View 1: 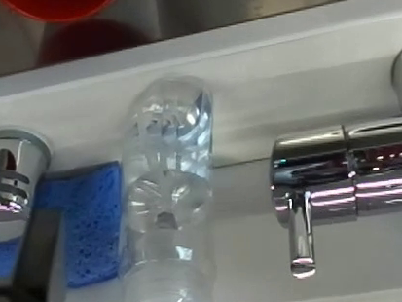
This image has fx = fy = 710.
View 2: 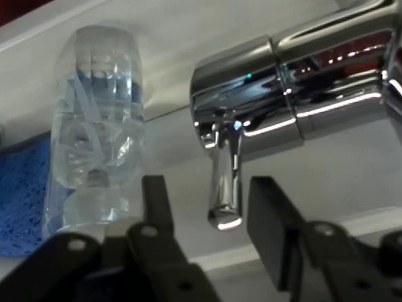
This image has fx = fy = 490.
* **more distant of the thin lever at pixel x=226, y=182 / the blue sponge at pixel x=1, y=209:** The blue sponge
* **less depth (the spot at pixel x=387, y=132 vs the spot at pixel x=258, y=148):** The spot at pixel x=258, y=148
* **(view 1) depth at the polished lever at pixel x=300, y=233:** 31 centimeters
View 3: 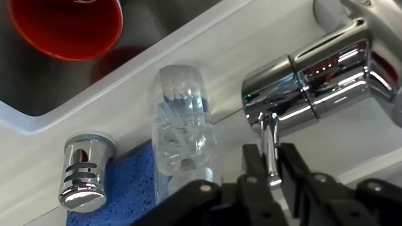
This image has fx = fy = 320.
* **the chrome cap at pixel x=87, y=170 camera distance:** 27 centimeters
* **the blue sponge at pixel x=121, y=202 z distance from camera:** 27 centimeters
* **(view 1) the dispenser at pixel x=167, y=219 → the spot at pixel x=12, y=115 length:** 12 centimeters
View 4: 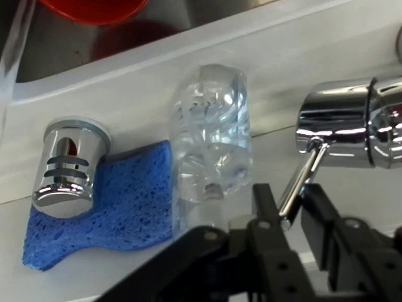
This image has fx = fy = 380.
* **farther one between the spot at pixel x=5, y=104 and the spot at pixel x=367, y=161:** The spot at pixel x=5, y=104
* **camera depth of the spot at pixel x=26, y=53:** 28 centimeters
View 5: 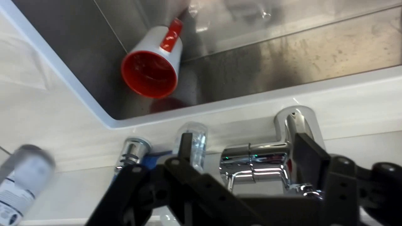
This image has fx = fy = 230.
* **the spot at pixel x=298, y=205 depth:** 9 centimeters
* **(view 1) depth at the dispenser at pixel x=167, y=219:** 36 centimeters
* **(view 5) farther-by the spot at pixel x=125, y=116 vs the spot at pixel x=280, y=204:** 29 centimeters
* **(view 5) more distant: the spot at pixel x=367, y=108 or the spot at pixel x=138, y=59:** The spot at pixel x=138, y=59
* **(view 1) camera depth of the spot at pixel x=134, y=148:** 38 centimeters
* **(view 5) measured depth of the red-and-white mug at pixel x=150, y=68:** 40 centimeters
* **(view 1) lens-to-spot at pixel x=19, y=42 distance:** 43 centimeters
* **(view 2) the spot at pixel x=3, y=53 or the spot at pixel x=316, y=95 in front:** The spot at pixel x=316, y=95
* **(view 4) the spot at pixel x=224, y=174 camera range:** 21 centimeters
